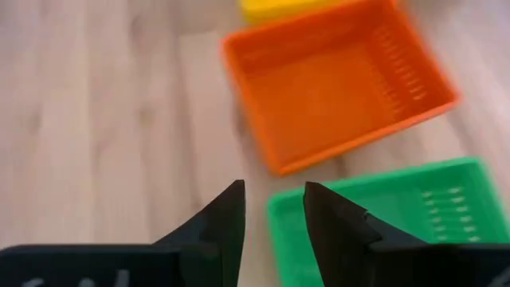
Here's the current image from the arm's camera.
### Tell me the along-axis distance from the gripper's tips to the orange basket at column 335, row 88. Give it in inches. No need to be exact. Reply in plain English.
Along the gripper's pointing direction, the orange basket at column 335, row 88 lies ahead of the fingertips by 6 inches.

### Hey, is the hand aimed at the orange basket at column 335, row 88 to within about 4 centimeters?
No

